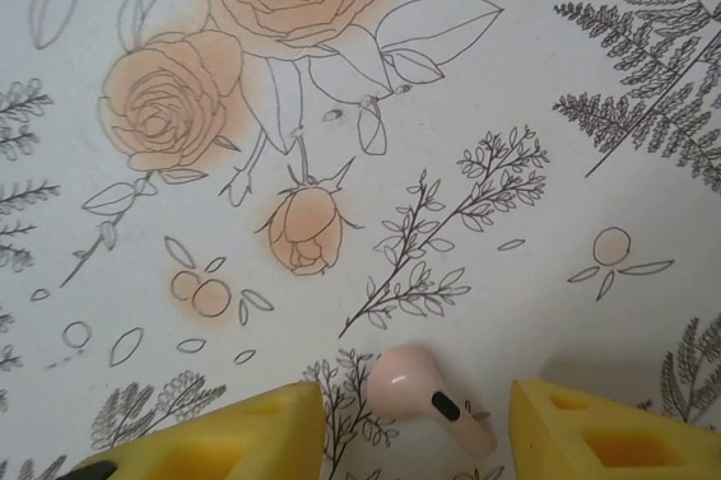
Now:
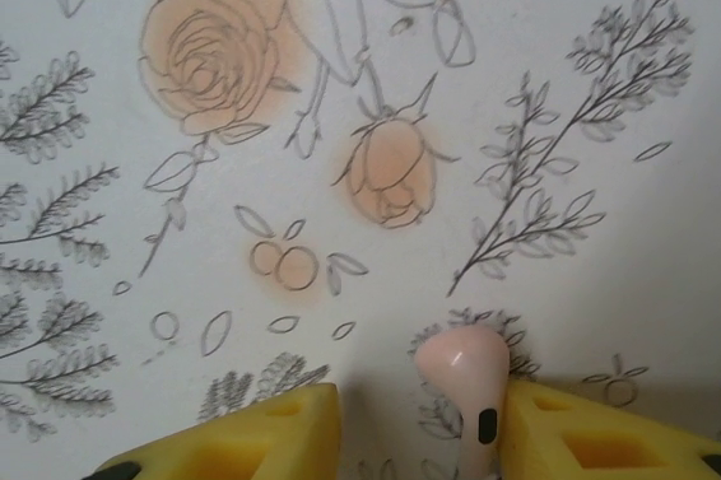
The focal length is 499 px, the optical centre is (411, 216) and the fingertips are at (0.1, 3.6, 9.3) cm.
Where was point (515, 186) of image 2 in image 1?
[404, 255]
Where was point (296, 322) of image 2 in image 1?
[203, 345]
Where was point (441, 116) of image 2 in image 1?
[353, 191]
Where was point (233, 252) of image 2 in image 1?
[156, 276]
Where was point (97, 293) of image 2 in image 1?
[13, 296]
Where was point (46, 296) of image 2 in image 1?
out of view
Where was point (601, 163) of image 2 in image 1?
[472, 248]
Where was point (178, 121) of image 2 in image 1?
[126, 156]
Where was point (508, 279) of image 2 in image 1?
[389, 329]
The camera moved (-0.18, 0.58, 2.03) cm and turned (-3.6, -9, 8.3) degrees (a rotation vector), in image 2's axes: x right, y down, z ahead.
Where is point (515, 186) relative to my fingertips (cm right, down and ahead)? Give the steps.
In image 1: (404, 255)
Lens distortion: small
With the camera's turn undone = (404, 255) rotated by (3.6, 9, -8.3) degrees = (486, 219)
Parallax in y = 219 − 186 = 33 px
Pixels from centre = 219 − 216 = 3 px
Depth = (focal length × move down − pixels from centre × move ahead) / parallax = (499 × 0.58 − 3 × 2.03) / 33 = (289.42 − 6.09) / 33 = 283.33 / 33 = 8.6 cm
Right of the camera = (x − centre x) × depth / focal length = (515 − 411) × 8.6 / 499 = 1.8 cm
Down from the camera = (y − centre y) × depth / focal length = (186 − 216) × 8.6 / 499 = -0.5 cm
From the fingertips = (right, down, depth) − fingertips = (1.8, -0.5, 8.6) − (0.1, 3.6, 9.3) = (1.7, -4.1, -0.7) cm
Between the fingers? no
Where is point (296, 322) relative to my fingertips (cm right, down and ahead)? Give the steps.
In image 1: (203, 345)
Lens distortion: small
With the camera's turn undone = (203, 345) rotated by (3.6, 9, -8.3) degrees = (309, 328)
Parallax in x = 309 − 296 = 13 px
Pixels from centre = 309 − 411 = -102 px
Depth = (focal length × move right − pixels from centre × move ahead) / parallax = (499 × (-0.18) − (-102) × 2.03) / 13 = (-89.82 − (-207.06)) / 13 = 117.24 / 13 = 9.0 cm
Right of the camera = (x − centre x) × depth / focal length = (296 − 411) × 9.0 / 499 = -2.1 cm
Down from the camera = (y − centre y) × depth / focal length = (322 − 216) × 9.0 / 499 = 1.9 cm
From the fingertips = (right, down, depth) − fingertips = (-2.1, 1.9, 9.0) − (0.1, 3.6, 9.3) = (-2.2, -1.7, -0.3) cm
Between the fingers? maybe
